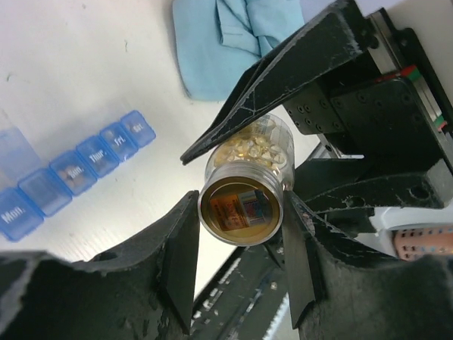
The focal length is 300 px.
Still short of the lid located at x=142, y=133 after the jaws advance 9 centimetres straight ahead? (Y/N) Y.
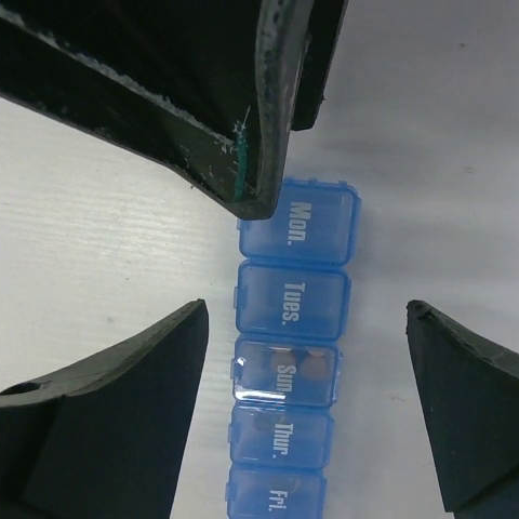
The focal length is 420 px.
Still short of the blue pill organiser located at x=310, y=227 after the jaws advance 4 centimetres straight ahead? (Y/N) N.
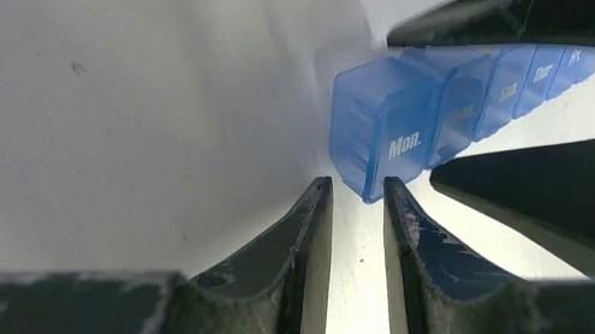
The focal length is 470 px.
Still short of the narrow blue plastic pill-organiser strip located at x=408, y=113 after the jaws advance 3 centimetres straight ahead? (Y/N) N.
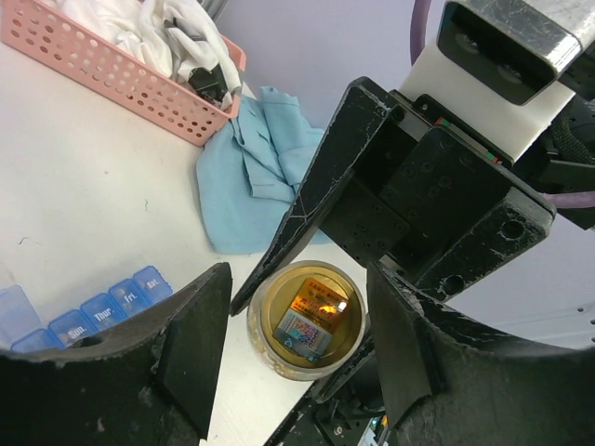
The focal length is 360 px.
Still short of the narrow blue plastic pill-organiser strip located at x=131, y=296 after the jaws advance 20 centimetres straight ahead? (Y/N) N.
